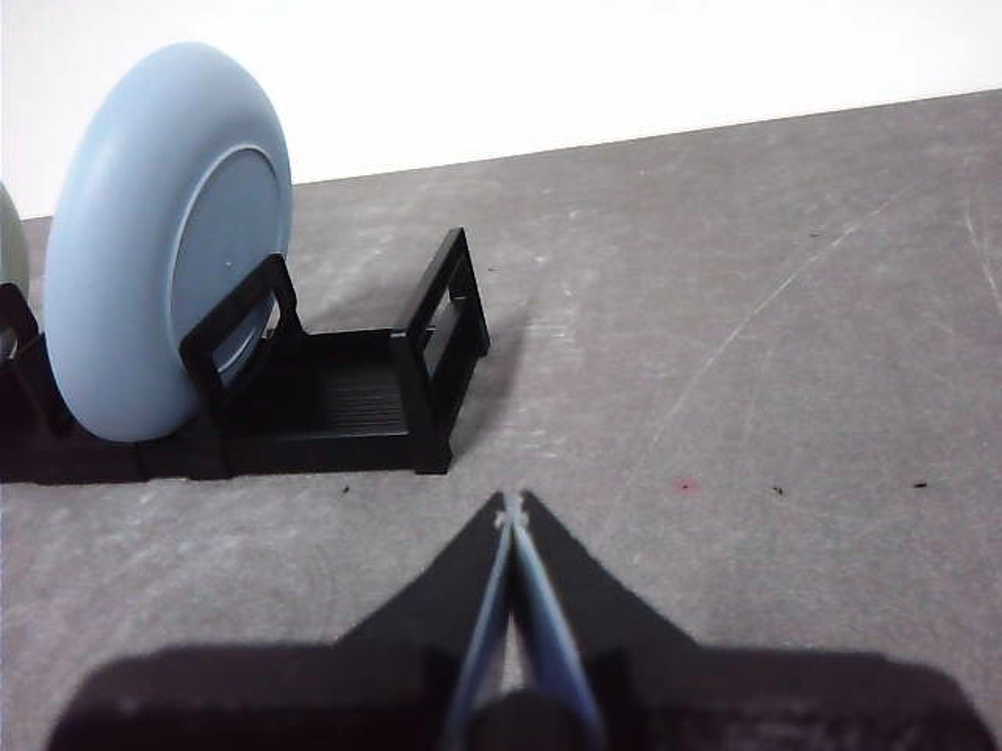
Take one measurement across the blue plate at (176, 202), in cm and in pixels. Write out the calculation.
Real size ≈ 17.2 cm
Opposite edges: (67, 403), (249, 77)
Apparent size = sqrt((249 - 67)^2 + (403 - 77)^2) = 373 px
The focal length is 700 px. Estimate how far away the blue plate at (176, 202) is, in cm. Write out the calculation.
Distance from the camera = focal length * real size / apparent size = 700 * 17.2 / 373 = 32.3 cm
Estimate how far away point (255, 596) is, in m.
0.293
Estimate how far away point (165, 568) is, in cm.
31.6
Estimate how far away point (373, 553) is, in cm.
30.3
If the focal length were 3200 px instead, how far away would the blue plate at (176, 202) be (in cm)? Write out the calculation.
Distance from the camera = focal length * real size / apparent size = 3200 * 17.2 / 373 = 147.6 cm
